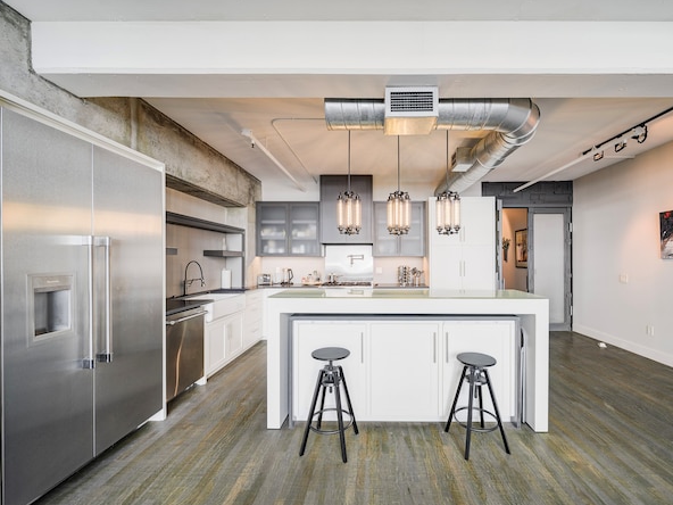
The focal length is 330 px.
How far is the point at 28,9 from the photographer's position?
6.61 ft

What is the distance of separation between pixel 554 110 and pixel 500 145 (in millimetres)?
686

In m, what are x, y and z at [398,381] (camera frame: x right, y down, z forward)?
(0.54, 1.11, 2.81)

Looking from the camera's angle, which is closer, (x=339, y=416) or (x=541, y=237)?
(x=339, y=416)

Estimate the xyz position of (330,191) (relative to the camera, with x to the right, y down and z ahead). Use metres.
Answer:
(-0.10, -1.06, 5.85)

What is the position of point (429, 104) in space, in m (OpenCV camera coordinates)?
(0.63, -1.01, 2.25)

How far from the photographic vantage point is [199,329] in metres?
3.62

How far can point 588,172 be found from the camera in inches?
219

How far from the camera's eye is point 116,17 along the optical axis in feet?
6.88

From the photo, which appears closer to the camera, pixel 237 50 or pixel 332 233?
pixel 237 50

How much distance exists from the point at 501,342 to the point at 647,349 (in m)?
3.45

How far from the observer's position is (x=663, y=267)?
4.26 m

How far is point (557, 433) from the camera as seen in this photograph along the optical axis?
8.46 ft

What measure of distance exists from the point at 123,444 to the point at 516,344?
10.7 feet

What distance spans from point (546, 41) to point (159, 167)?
9.73ft

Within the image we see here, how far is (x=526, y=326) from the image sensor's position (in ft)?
9.26

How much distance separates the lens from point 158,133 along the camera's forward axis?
3.24 m

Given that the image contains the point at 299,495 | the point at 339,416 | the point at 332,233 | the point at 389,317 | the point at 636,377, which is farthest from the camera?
the point at 332,233

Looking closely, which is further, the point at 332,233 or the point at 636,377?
the point at 332,233

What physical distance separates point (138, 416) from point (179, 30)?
275cm

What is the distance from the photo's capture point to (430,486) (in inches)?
78.8

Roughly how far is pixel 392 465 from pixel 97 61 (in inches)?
127

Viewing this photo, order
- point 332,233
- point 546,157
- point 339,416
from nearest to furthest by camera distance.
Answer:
point 339,416, point 546,157, point 332,233
